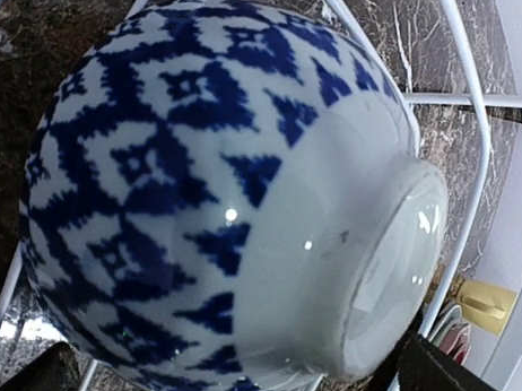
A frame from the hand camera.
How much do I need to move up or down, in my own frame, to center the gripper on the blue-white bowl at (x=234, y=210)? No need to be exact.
6 centimetres up
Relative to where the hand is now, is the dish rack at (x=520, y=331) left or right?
right
